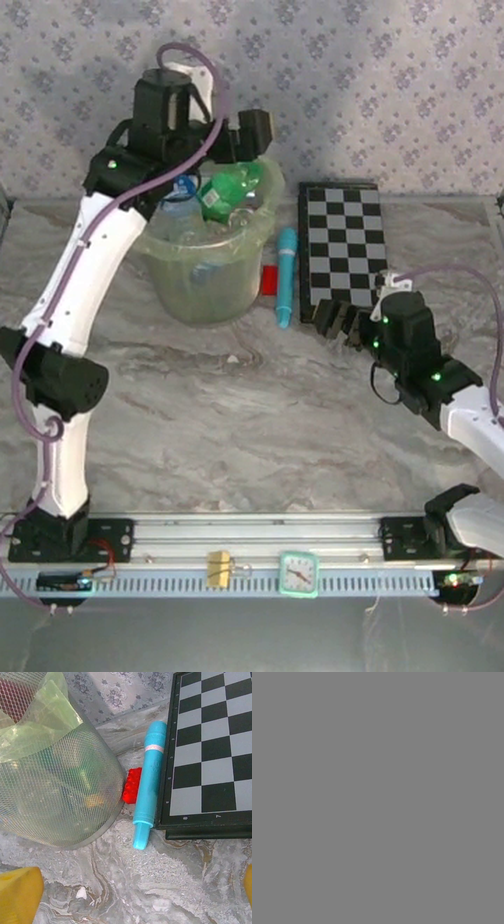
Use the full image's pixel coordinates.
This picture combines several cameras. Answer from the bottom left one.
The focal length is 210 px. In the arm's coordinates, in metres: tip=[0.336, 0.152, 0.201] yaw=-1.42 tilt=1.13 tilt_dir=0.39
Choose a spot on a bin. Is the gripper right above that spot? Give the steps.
Bin: pixel (36, 792)
Spot straight below the gripper: (219, 916)
Gap right in the picture: about -0.159 m
Gap up in the picture: about 0.126 m
Picture right, in the arm's axes = (cos(yaw), sin(yaw)) = (cos(-1.42), sin(-1.42)) = (0.150, -0.989)
Picture up, in the arm's axes = (-sin(yaw), cos(yaw)) = (0.989, 0.150)
Move = gap right * picture right + gap up * picture up = -0.159 * (0.150, -0.989) + 0.126 * (0.989, 0.150) = (0.101, 0.176) m
Goal = tip + move = (0.336, 0.152) + (0.101, 0.176) = (0.437, 0.328) m
Distance to move = sqrt(0.101^2 + 0.176^2) = 0.203 m
Lined up (within 0.02 m)? 0.203 >= 0.02, so no
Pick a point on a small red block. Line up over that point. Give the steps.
Small red block: pixel (131, 784)
Spot straight below the gripper: (219, 916)
Gap right in the picture: about -0.097 m
Gap up in the picture: about 0.205 m
Picture right, in the arm's axes = (cos(yaw), sin(yaw)) = (cos(-1.42), sin(-1.42)) = (0.150, -0.989)
Picture up, in the arm's axes = (-sin(yaw), cos(yaw)) = (0.989, 0.150)
Move = gap right * picture right + gap up * picture up = -0.097 * (0.150, -0.989) + 0.205 * (0.989, 0.150) = (0.188, 0.127) m
Goal = tip + move = (0.336, 0.152) + (0.188, 0.127) = (0.524, 0.279) m
Distance to move = sqrt(0.188^2 + 0.127^2) = 0.227 m
Lined up to begin with (within 0.02 m)? 0.227 >= 0.02, so no
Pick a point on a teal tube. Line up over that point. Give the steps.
Teal tube: pixel (149, 782)
Spot straight below the gripper: (219, 916)
Gap right in the picture: about -0.059 m
Gap up in the picture: about 0.186 m
Picture right, in the arm's axes = (cos(yaw), sin(yaw)) = (cos(-1.42), sin(-1.42)) = (0.150, -0.989)
Picture up, in the arm's axes = (-sin(yaw), cos(yaw)) = (0.989, 0.150)
Move = gap right * picture right + gap up * picture up = -0.059 * (0.150, -0.989) + 0.186 * (0.989, 0.150) = (0.175, 0.086) m
Goal = tip + move = (0.336, 0.152) + (0.175, 0.086) = (0.511, 0.238) m
Distance to move = sqrt(0.175^2 + 0.086^2) = 0.195 m
Lined up to begin with (within 0.02 m)? 0.195 >= 0.02, so no
